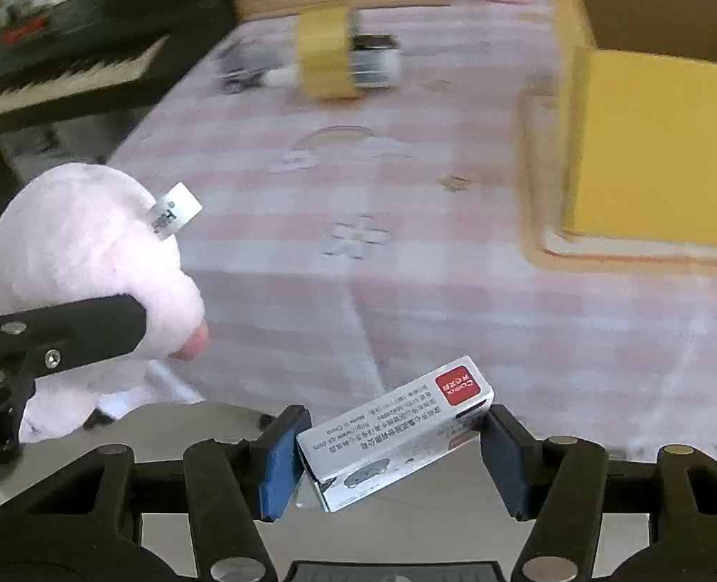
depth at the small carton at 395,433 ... 0.125 m
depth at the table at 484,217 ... 0.317 m
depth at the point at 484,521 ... 0.890 m
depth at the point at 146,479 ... 0.084 m
